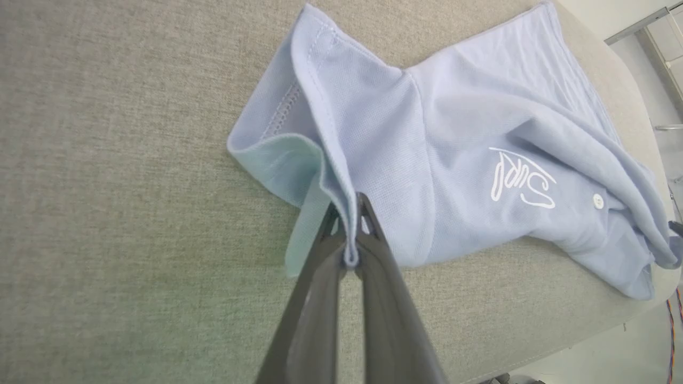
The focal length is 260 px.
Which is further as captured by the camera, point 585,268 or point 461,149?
point 585,268

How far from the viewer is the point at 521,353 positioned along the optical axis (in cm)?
19.7

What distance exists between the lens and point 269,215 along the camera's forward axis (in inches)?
4.99

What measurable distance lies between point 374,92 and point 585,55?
1.274 feet

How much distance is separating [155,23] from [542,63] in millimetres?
334

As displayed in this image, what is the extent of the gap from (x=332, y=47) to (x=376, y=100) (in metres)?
0.037

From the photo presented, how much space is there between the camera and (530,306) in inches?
8.16

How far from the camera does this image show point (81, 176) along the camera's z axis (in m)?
0.098

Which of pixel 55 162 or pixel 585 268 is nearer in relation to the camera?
pixel 55 162

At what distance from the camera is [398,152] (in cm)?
13.3

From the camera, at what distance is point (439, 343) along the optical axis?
0.163 m

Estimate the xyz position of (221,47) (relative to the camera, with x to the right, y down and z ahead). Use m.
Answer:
(-0.058, -0.067, 0.128)

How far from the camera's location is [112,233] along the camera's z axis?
3.95 inches

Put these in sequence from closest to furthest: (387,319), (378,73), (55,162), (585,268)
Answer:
(387,319) → (55,162) → (378,73) → (585,268)

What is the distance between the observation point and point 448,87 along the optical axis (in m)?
0.179

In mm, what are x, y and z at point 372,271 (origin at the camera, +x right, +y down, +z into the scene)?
(9, 25, 71)

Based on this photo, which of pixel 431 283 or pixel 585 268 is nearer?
pixel 431 283

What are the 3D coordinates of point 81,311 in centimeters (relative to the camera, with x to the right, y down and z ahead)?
(-9.8, 5.0, 9.4)

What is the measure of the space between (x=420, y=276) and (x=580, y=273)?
21.0 centimetres

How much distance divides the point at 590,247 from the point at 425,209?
20.4 centimetres

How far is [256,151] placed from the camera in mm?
113

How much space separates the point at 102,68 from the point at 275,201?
0.092 m

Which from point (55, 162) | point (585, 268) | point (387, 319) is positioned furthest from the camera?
point (585, 268)
